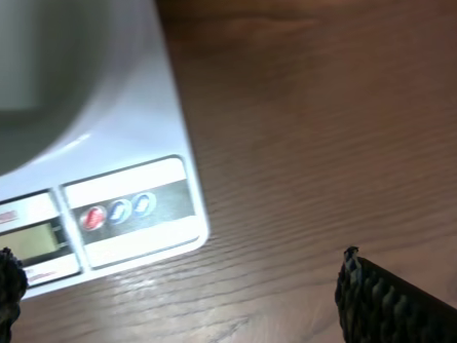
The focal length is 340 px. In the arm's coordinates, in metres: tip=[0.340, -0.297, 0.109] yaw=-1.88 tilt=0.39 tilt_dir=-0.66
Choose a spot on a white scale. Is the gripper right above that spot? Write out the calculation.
White scale: at (93, 213)
Going straight down, the gripper lands at: (159, 201)
Error right in the image: about -0.037 m
Error up in the image: about -0.006 m
Image right, in the arm's axes = (cos(yaw), sin(yaw)) = (cos(-1.88), sin(-1.88)) = (-0.304, -0.953)
Image up, in the arm's axes = (-sin(yaw), cos(yaw)) = (0.953, -0.304)
Move = error right * image right + error up * image up = -0.037 * (-0.304, -0.953) + (-0.006) * (0.953, -0.304) = (0.006, 0.037) m
Target = tip + move = (0.340, -0.297) + (0.006, 0.037) = (0.346, -0.260) m
Distance to move = sqrt(0.006^2 + 0.037^2) = 0.037 m
Lined up (within 0.02 m)? 0.037 >= 0.02, so no
